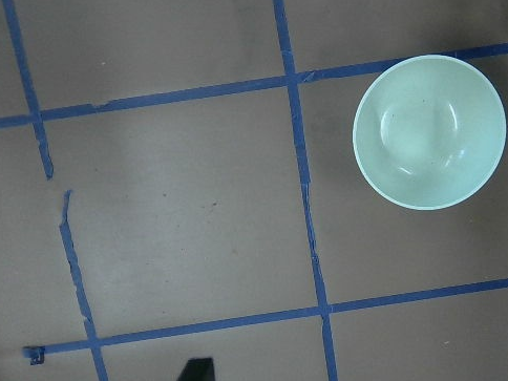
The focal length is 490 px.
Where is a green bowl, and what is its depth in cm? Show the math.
Pixel: (430, 122)
Edges: (429, 56), (429, 209)
Size in the image = 209 − 56 = 153 px
Physical size ≈ 13.5 cm
Depth = focal length × physical size ÷ size in the image = 490 × 13.5 ÷ 153 = 43.2 cm
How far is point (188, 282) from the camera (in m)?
0.510
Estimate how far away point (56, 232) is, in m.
0.494
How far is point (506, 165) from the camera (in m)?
0.495
